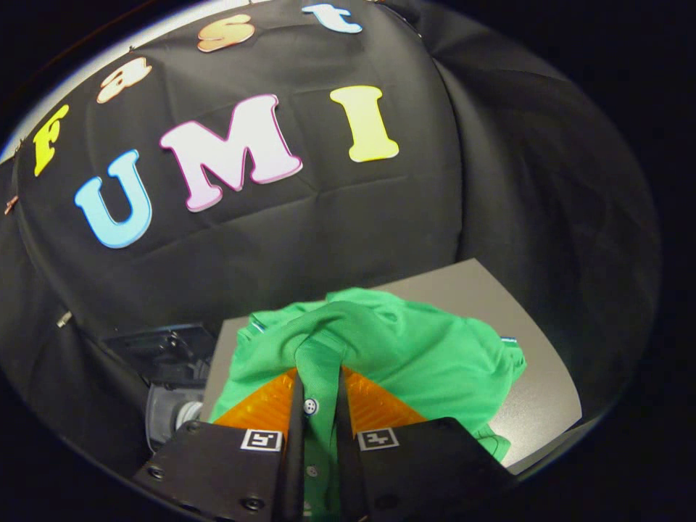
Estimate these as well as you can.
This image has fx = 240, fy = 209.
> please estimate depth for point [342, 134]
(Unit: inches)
23.6 inches
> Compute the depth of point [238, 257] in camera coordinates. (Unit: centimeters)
68.0 centimeters
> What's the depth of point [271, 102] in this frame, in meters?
0.493 meters
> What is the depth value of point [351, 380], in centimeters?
12.4 centimeters
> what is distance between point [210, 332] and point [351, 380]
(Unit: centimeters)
30.3 centimeters
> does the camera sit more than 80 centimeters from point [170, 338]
no
